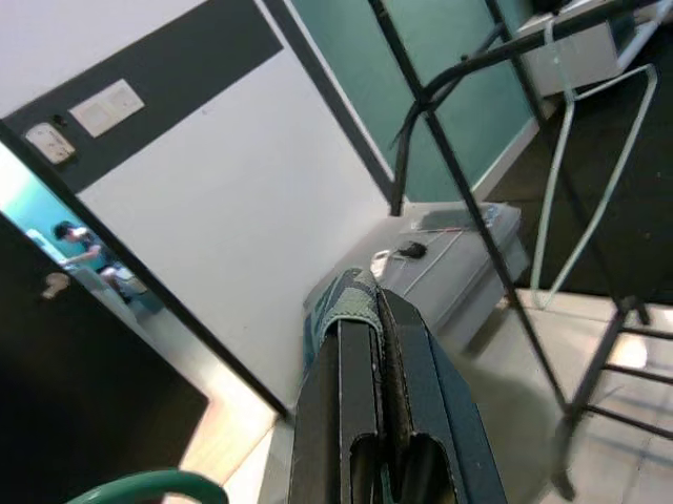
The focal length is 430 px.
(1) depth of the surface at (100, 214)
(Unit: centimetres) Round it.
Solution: The surface at (100, 214) sits about 103cm away.
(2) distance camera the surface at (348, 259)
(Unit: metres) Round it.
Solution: Depth: 1.33m.
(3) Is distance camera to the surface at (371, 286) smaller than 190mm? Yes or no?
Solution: Yes.
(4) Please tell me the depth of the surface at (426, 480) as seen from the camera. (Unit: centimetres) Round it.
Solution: Around 6cm.
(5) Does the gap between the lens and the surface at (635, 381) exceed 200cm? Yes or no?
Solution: No.
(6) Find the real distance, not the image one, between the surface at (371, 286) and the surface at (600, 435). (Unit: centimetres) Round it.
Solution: Around 101cm, point to point.
